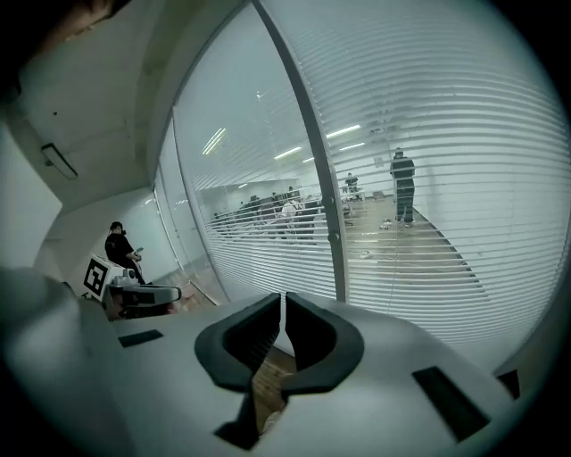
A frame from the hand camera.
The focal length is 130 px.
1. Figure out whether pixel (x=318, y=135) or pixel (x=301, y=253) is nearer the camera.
Pixel (x=318, y=135).
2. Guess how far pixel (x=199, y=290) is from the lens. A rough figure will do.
231 centimeters.
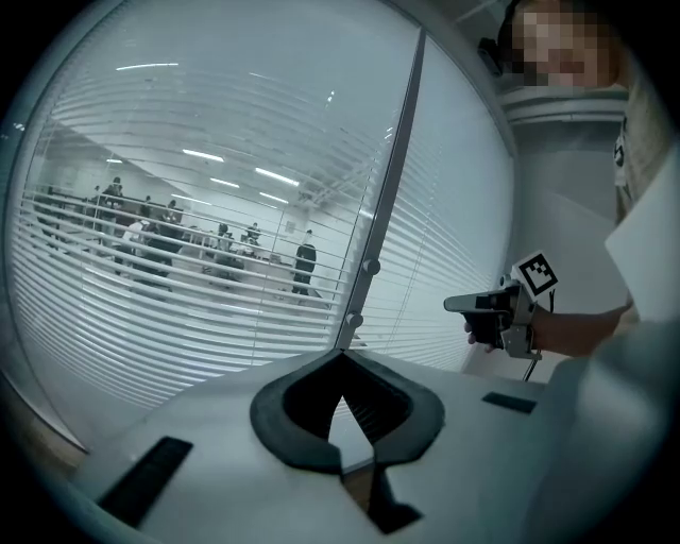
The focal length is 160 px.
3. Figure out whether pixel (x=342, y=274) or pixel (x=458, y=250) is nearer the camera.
Pixel (x=342, y=274).
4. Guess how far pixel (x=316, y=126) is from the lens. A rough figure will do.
23 centimeters.
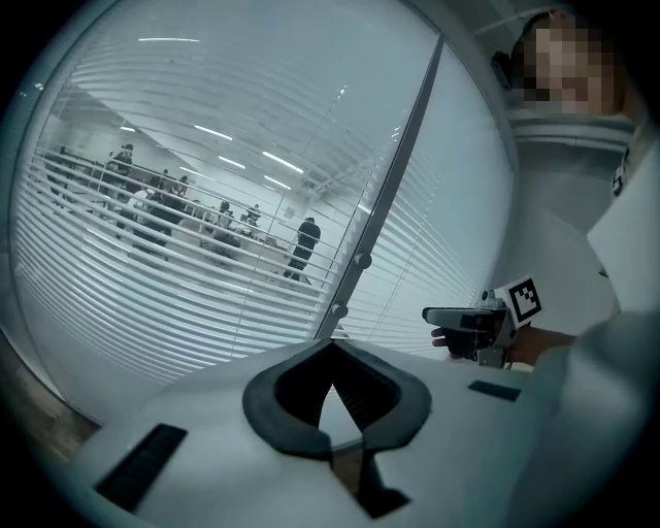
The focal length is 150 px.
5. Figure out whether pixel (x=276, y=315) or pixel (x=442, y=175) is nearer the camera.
Pixel (x=276, y=315).
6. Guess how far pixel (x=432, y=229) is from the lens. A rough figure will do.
40 centimeters.
